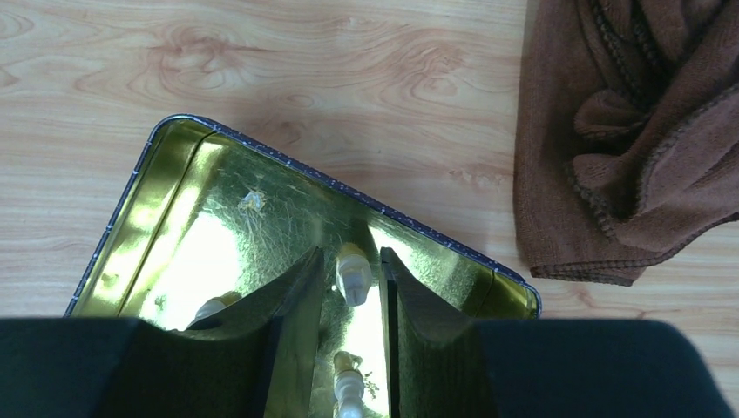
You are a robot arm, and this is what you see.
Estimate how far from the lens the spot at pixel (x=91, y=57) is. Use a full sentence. In this image, the depth of the spot at pixel (x=91, y=57) is roughly 18.0 centimeters.
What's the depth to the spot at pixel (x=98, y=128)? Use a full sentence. From the lens, the spot at pixel (x=98, y=128) is about 18.3 centimeters away.
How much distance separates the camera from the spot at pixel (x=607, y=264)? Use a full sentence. The spot at pixel (x=607, y=264) sits 20.0 centimeters from the camera.
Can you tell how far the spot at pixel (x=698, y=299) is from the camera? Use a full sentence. The z-distance from the camera to the spot at pixel (x=698, y=299) is 22.1 centimeters.
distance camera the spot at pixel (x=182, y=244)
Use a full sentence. Measured from the camera, the spot at pixel (x=182, y=244) is 18.9 centimeters away.
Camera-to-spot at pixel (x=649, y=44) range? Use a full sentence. The z-distance from the camera to the spot at pixel (x=649, y=44) is 17.9 centimeters.
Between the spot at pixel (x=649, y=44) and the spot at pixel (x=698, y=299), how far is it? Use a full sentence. From the spot at pixel (x=698, y=299) to the spot at pixel (x=649, y=44) it is 15.2 centimeters.
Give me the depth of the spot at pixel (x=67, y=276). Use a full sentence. From the viewpoint of this photo, the spot at pixel (x=67, y=276) is 18.8 centimeters away.
